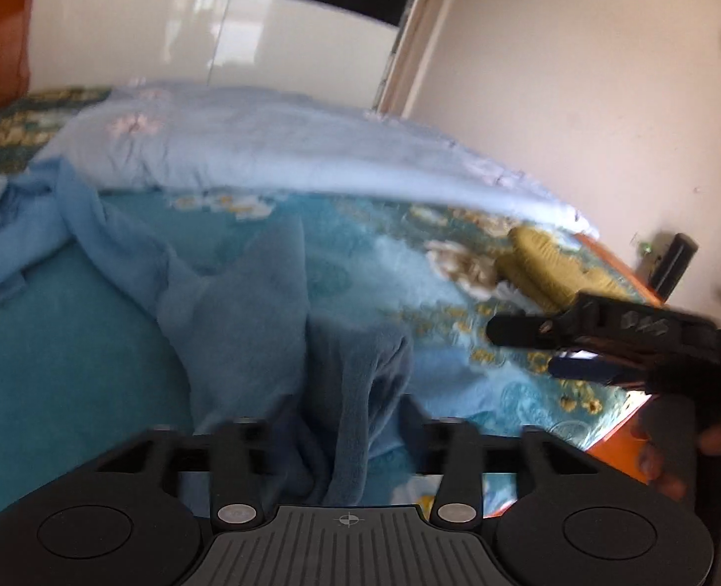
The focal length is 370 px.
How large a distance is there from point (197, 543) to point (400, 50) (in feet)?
7.932

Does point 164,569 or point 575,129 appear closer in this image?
point 164,569

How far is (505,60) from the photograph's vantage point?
8.078ft

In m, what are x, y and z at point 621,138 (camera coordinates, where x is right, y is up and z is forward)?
(1.634, 1.002, 1.752)

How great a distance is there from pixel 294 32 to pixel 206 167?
5.154 feet

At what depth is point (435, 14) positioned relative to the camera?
9.731 ft

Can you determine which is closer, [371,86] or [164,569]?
[164,569]

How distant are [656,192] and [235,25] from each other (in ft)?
8.033

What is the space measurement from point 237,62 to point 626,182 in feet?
7.548

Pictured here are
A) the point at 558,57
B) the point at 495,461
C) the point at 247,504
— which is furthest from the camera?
the point at 558,57

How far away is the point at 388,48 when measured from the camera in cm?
184.1

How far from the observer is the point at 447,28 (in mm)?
2966

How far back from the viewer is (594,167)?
196.3 cm

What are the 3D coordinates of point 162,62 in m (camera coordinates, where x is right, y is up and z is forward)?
(-0.948, 1.151, 1.365)

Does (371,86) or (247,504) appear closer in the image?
(247,504)

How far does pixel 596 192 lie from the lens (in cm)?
196.6

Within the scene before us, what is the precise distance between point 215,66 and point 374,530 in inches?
79.75

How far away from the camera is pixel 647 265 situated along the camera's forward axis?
1.673m

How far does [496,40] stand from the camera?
249.2 centimetres

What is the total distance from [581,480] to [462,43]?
3.780m

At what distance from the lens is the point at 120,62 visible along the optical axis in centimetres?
124.4

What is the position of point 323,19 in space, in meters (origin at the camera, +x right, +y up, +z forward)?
(-0.184, 1.481, 1.595)

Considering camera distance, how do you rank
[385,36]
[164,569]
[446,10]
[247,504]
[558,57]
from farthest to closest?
[446,10] → [558,57] → [385,36] → [247,504] → [164,569]
